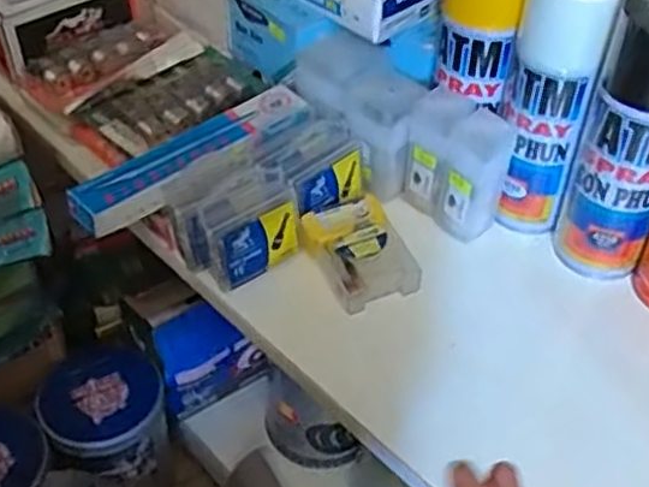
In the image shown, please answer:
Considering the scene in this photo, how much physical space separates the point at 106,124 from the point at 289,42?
6.54 inches

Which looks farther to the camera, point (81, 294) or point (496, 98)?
point (81, 294)

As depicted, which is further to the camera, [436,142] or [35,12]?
[35,12]

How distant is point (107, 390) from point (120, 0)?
36.9 cm

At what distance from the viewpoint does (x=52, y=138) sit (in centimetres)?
69.5

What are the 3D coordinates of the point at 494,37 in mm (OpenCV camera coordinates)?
(120, -145, 543)

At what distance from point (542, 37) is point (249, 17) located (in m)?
0.270

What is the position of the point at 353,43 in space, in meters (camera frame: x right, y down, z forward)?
(0.024, -0.162, 0.623)

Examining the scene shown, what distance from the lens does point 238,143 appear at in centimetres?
59.1

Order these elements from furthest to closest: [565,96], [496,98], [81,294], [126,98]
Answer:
[81,294] > [126,98] > [496,98] > [565,96]

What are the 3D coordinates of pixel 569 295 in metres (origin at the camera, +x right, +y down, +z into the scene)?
(0.193, 0.041, 0.611)

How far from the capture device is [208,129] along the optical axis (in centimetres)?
60.3

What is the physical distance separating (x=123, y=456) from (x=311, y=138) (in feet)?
1.157

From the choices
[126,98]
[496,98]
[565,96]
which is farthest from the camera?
[126,98]

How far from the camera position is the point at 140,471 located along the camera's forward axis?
75.2 cm

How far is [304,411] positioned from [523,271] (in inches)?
10.33

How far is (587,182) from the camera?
53.4 centimetres

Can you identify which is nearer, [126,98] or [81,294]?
[126,98]

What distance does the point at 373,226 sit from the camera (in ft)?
1.878

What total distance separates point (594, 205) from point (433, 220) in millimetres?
127

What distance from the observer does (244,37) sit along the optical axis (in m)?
0.689

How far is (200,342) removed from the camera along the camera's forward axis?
0.765m

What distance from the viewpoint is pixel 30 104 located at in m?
0.702
